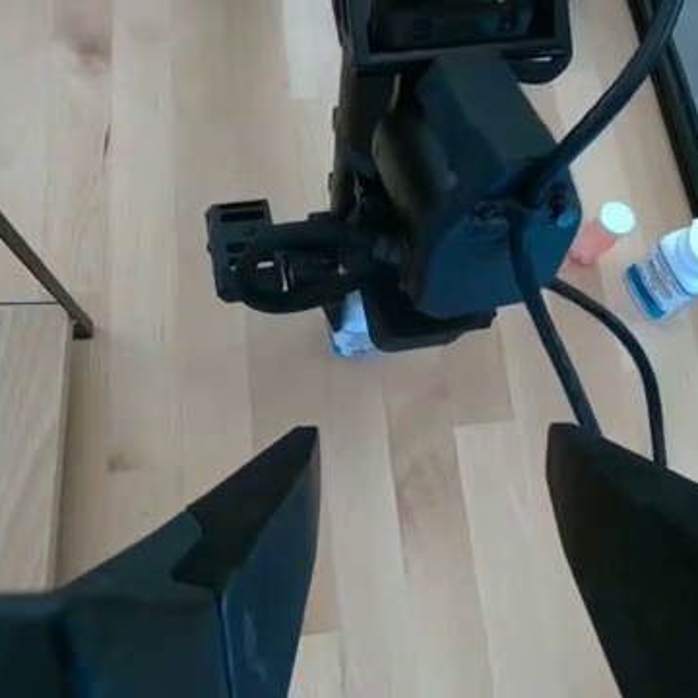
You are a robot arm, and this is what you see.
### gripper close to the small pinkish bottle seen at (611, 223): should it move right or left to back off?
left

### What direction should the gripper shift laterally to get farther from the white bottle seen at (677, 274)?
left

